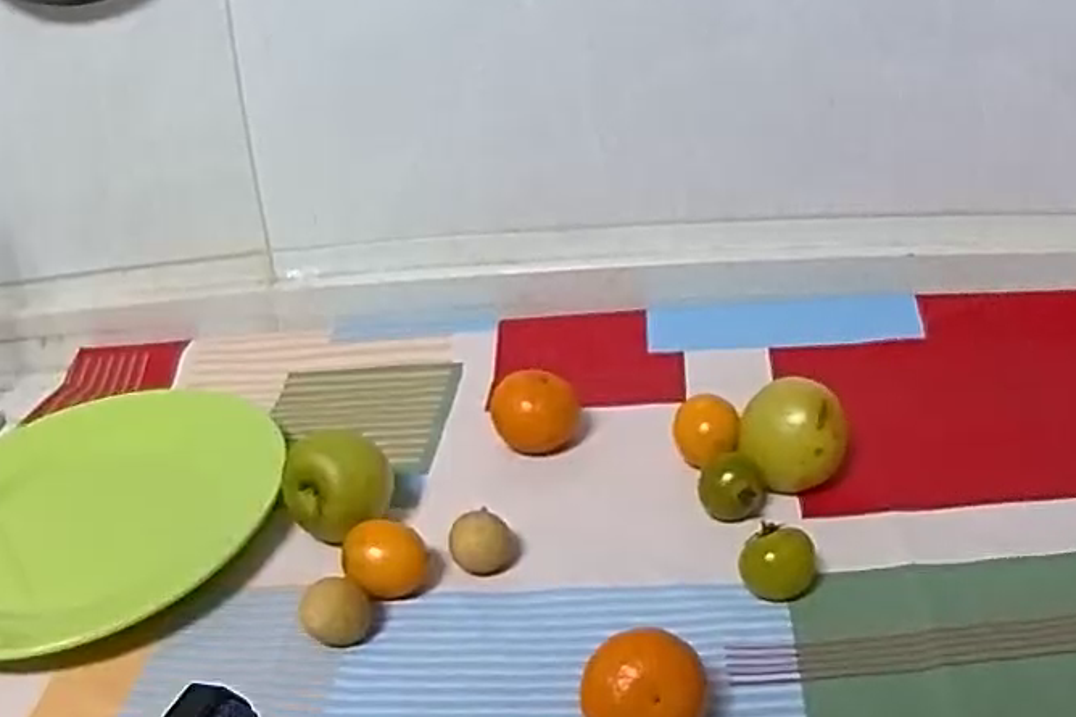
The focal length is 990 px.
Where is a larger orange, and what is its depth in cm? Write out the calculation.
Location: (641, 688)
Edges: (579, 692), (709, 692)
Size in pixels = 709 - 579 = 130 px
Actual size ≈ 4.1 cm
Depth = focal length × actual size / size in pixels = 990 × 4.1 / 130 = 31.2 cm
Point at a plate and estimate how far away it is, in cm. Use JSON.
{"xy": [13, 576], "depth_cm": 38.5}
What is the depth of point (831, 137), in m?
0.554
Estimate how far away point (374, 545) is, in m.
0.374
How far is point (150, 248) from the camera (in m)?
0.573
